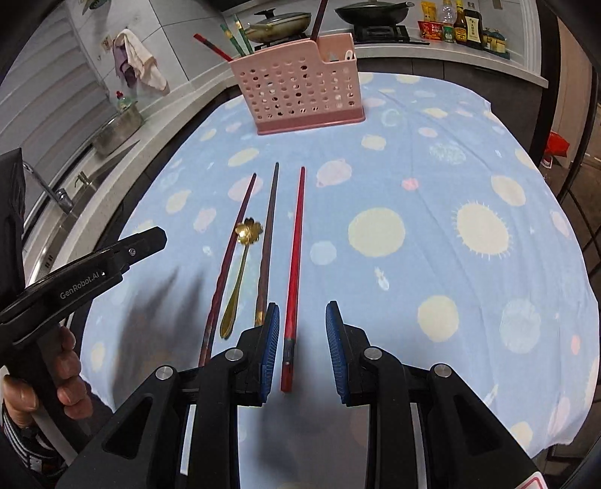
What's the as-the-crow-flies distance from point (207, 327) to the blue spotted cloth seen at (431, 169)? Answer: 0.282 meters
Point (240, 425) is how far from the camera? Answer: 0.132 meters
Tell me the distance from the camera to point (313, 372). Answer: 0.146 meters
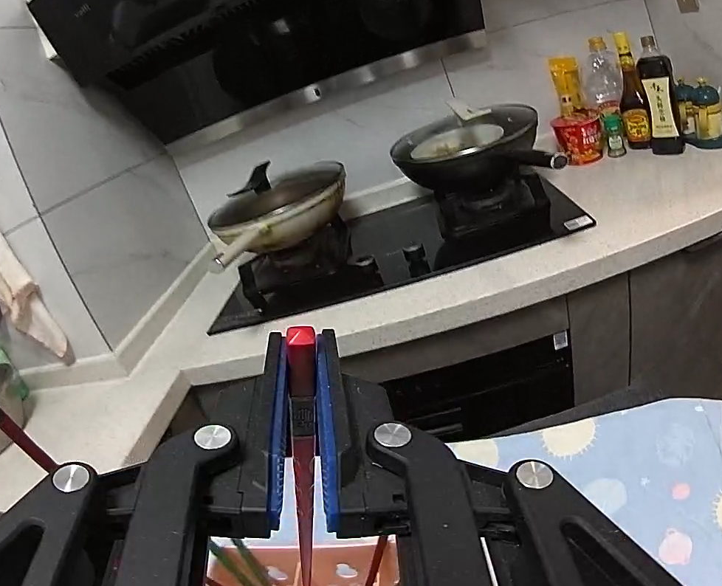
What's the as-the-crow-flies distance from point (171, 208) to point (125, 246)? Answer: 0.259 meters
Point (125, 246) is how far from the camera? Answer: 0.901 meters
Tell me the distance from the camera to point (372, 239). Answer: 1.015 meters
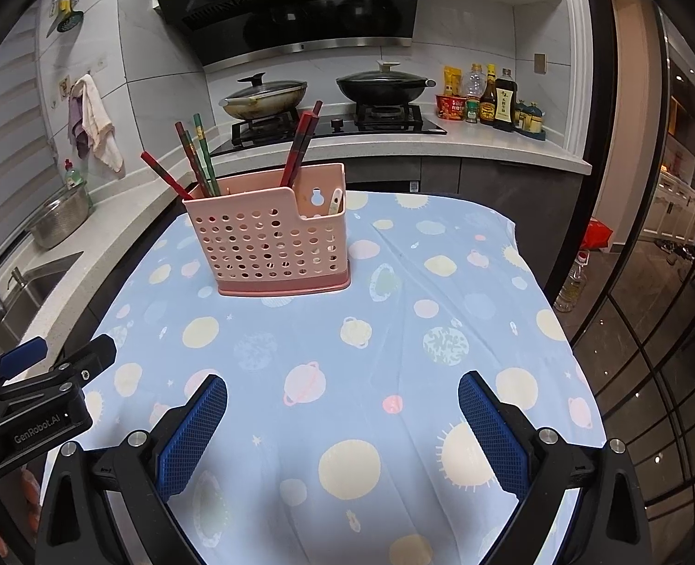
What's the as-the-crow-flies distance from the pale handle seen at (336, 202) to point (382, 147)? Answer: 0.454 meters
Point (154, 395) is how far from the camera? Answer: 0.251 meters
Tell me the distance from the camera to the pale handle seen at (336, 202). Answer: 0.339 meters
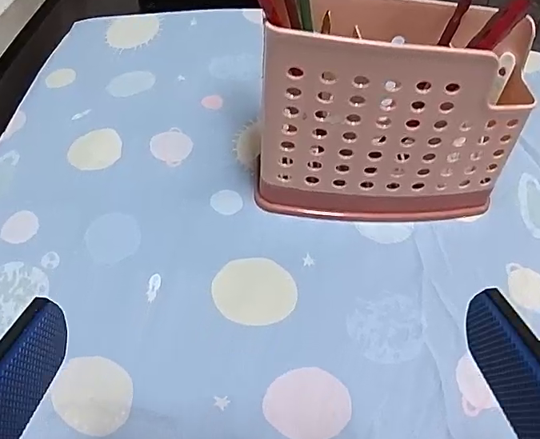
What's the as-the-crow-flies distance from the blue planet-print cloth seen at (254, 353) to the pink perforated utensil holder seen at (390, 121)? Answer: 0.160 meters
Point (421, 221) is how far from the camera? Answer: 0.354 meters
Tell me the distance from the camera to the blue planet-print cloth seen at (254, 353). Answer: 0.283 meters
